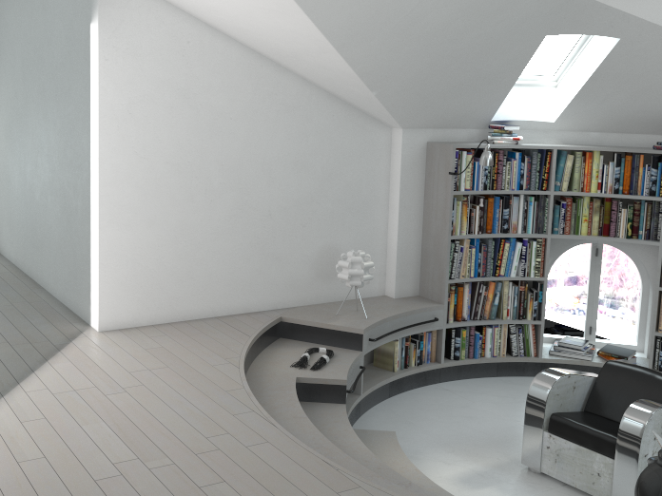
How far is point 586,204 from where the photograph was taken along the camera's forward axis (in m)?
7.45

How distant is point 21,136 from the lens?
7579mm

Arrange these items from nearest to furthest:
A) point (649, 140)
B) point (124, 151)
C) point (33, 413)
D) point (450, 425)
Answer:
point (33, 413), point (124, 151), point (450, 425), point (649, 140)

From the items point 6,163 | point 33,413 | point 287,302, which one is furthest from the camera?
point 6,163

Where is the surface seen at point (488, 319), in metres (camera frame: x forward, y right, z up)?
(7.57, 1.38, -0.63)

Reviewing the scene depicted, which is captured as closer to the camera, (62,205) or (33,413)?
(33,413)

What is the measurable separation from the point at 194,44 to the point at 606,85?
3.34 m

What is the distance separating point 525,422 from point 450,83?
8.47ft

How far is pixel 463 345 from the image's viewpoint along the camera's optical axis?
295 inches

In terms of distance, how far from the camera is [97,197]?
19.3ft

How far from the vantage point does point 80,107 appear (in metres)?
6.09

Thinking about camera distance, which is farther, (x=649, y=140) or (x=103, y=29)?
(x=649, y=140)

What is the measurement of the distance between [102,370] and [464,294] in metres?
3.40

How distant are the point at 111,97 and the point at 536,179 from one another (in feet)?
12.2

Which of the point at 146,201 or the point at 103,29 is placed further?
the point at 146,201

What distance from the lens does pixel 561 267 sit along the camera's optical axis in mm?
22943

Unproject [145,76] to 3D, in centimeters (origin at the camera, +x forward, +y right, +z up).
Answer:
(591, -133, 123)

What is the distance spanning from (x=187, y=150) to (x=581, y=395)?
3261mm

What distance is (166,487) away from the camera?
3817mm

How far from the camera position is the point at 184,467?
402 centimetres

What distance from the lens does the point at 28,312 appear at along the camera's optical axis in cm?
648

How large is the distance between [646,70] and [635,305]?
18.4 meters

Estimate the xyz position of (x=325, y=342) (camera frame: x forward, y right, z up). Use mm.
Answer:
(6573, -44, -728)
